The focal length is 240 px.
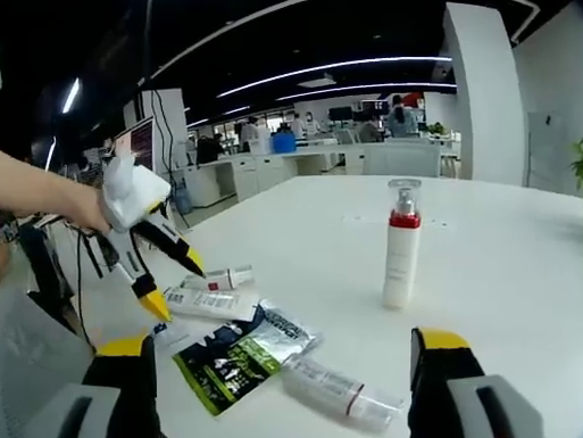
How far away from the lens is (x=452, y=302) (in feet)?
0.872

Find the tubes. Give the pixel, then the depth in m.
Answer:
(210, 302), 0.321 m

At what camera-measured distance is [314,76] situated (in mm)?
4980

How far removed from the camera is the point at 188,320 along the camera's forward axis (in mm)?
311

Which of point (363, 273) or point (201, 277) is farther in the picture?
point (363, 273)

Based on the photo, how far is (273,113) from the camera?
5.517 m

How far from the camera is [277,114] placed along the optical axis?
5527mm

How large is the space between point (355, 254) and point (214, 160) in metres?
3.531

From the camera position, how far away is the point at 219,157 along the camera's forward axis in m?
3.752

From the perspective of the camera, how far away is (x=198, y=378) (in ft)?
0.691

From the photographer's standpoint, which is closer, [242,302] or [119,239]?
[119,239]

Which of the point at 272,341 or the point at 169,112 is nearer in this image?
the point at 272,341

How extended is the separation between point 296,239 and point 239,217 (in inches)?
11.02

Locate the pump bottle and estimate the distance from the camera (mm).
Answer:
[400,247], 255 mm

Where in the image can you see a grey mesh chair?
[23, 355]

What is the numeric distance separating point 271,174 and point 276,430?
9.300 ft

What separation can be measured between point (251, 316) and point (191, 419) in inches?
6.54

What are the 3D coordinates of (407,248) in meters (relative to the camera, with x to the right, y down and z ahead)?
(0.134, 0.033, 0.252)

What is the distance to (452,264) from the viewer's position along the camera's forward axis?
1.137 ft

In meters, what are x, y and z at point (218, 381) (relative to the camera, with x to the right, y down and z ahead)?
(-0.077, 0.176, 0.207)
